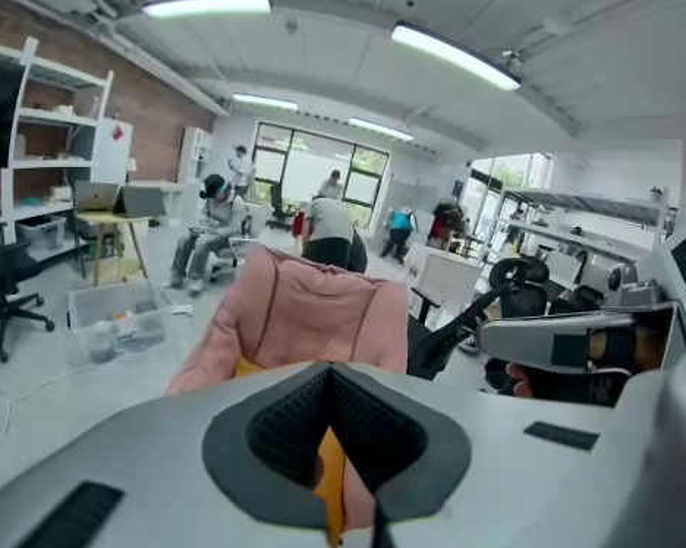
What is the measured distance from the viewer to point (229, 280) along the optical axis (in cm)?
214.6

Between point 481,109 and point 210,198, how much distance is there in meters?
3.58

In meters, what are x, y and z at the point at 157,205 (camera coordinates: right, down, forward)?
(-1.366, -0.481, 1.269)

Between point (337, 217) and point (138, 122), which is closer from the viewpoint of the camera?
point (337, 217)

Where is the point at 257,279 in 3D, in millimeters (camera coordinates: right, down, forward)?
(-300, 21, 741)

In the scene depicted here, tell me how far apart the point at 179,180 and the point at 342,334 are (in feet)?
15.46

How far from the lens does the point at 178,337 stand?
125.5cm

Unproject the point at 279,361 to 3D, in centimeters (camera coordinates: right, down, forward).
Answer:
(-22.2, 31.3, 74.5)

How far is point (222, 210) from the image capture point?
5.816 ft

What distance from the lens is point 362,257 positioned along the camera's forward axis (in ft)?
8.17

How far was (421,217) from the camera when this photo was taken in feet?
17.41

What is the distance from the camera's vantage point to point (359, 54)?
1896mm

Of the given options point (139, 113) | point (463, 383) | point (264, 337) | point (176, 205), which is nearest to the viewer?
point (264, 337)

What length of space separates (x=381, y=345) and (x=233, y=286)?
0.53 meters

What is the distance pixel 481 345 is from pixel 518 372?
0.153ft

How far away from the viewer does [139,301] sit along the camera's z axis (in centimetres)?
120.4

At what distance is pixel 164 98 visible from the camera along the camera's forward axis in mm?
2314

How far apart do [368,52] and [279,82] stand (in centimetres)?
164.2

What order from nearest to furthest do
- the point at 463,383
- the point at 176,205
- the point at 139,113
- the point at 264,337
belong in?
the point at 264,337, the point at 463,383, the point at 139,113, the point at 176,205

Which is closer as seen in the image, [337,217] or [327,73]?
[337,217]

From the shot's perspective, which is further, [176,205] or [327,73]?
[176,205]

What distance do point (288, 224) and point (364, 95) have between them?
336.1cm

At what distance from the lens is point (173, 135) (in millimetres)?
2933
